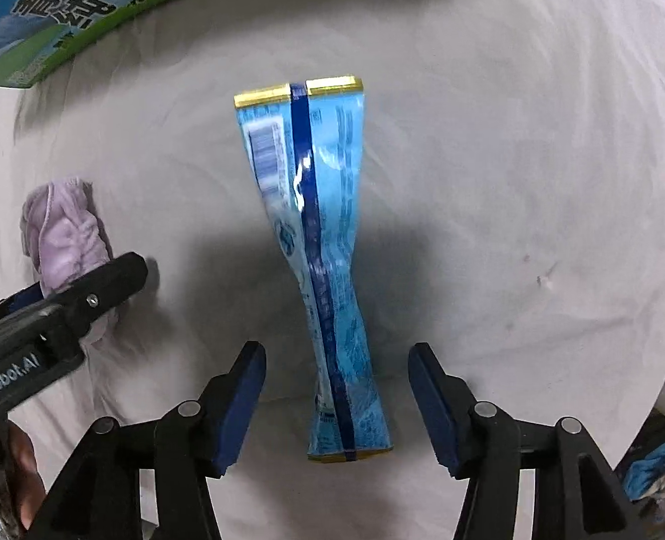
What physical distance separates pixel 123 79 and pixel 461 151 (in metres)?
0.164

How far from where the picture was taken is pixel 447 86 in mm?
91

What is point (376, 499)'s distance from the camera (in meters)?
0.112

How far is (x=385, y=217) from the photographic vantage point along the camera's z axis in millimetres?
103

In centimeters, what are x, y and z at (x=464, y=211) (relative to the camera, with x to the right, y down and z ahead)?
(4.5, -2.0, 9.8)

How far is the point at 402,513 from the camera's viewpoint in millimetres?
111

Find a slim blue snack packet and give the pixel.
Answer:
[318,250]

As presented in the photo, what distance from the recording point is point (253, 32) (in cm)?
9.8

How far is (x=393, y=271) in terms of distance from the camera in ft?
0.347

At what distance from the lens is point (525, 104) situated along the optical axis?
86mm

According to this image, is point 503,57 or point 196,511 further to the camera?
point 503,57

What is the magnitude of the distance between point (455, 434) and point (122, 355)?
0.157 metres

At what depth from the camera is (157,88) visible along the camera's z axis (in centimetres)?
10.7

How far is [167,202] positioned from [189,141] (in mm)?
27

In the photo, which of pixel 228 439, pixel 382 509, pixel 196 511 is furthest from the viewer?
pixel 382 509

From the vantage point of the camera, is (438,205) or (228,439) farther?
(438,205)

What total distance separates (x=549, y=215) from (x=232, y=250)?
0.120m

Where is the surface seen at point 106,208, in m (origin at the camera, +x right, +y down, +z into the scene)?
(-0.112, -0.030, 0.121)
